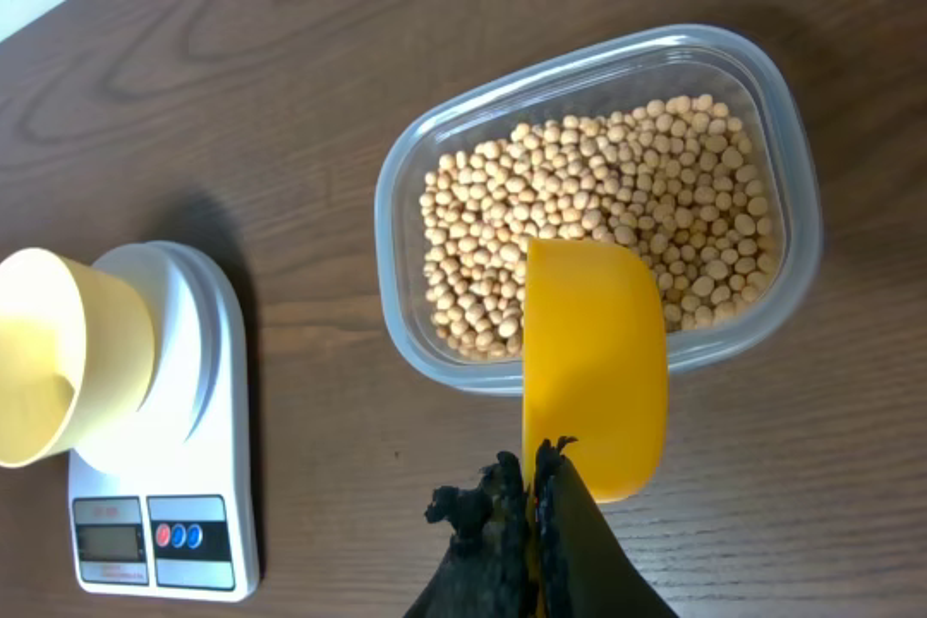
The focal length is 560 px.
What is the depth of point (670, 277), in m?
0.204
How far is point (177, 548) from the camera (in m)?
0.331
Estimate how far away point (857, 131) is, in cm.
23.1
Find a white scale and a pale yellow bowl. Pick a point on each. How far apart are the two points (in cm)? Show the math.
White scale: pixel (162, 521), depth ≈ 33.5 cm
Pale yellow bowl: pixel (62, 340), depth ≈ 35.2 cm
Difference in the image plane ≈ 13.1 cm
Depth difference = 35.2 − 33.5 = 1.7 cm
Total distance = √(difference in the image plane² + depth difference²) = √(13.1² + 1.7²) = 13.2 cm
